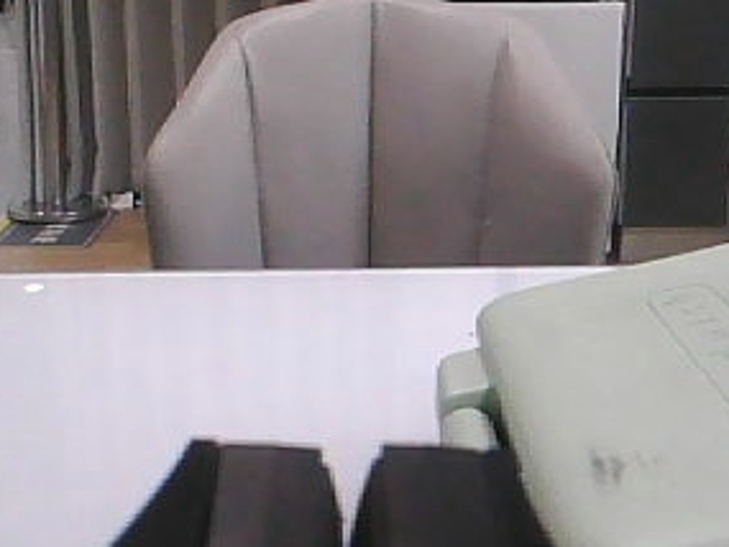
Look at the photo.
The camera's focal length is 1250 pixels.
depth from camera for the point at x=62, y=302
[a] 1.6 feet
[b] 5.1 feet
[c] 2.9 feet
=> c
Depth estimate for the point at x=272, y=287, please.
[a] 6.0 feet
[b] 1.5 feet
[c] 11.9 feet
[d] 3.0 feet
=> d
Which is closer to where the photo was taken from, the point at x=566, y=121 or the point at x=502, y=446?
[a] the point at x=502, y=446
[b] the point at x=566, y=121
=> a
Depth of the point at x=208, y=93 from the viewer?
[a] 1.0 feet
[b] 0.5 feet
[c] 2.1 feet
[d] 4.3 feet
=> d
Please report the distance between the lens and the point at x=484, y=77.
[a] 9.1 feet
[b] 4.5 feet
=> b
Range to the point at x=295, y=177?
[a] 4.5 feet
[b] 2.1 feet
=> a
